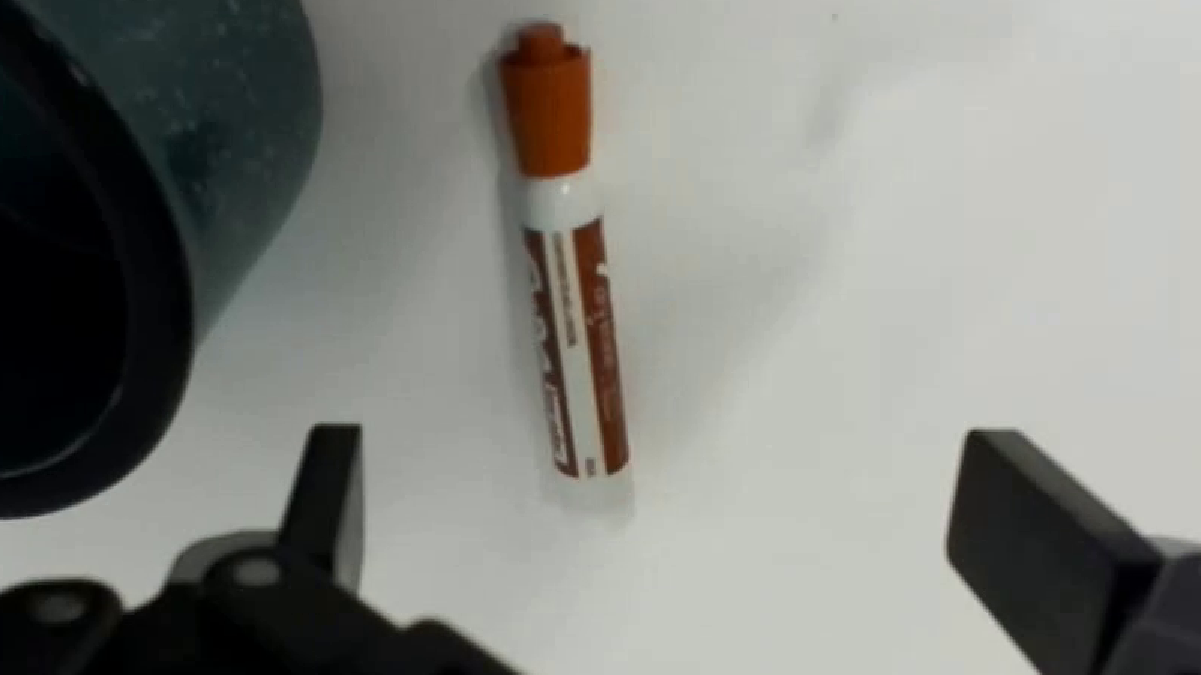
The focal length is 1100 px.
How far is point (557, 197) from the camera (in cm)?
23.1
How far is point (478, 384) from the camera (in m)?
0.27
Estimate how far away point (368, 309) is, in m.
0.26
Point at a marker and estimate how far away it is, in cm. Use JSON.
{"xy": [545, 65], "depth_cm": 21.5}
